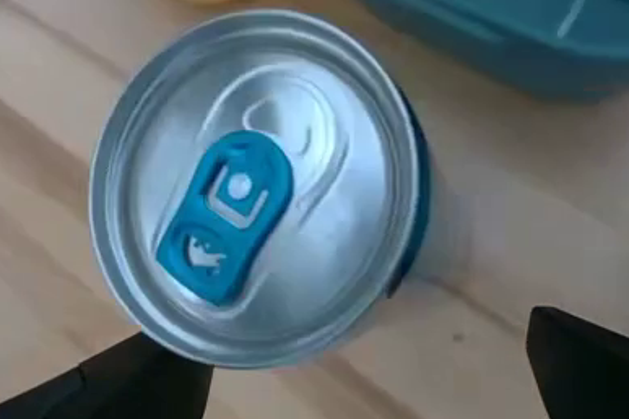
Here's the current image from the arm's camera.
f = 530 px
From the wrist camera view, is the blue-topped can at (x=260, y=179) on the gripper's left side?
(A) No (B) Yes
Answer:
B
